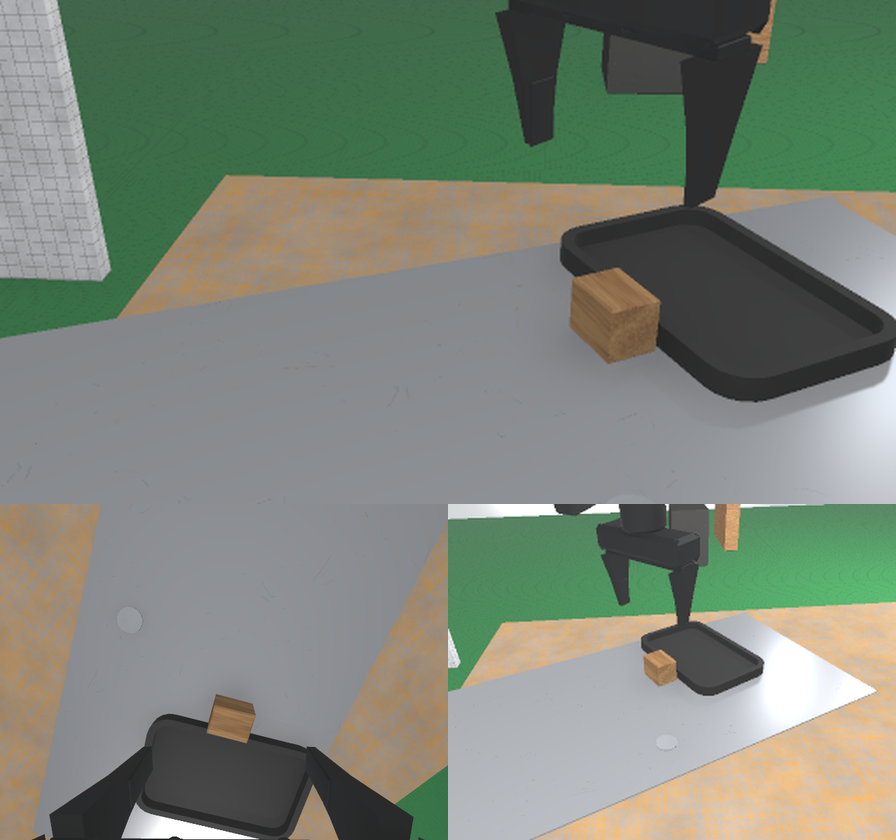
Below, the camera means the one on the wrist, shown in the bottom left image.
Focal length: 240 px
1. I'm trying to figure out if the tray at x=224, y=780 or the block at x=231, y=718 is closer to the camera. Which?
block
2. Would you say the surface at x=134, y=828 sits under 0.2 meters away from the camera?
No
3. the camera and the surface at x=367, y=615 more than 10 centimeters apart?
Yes
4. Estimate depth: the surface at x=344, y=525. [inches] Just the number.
8.2
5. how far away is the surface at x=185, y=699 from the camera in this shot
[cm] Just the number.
24.9
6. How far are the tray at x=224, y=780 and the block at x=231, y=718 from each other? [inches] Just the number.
3.6
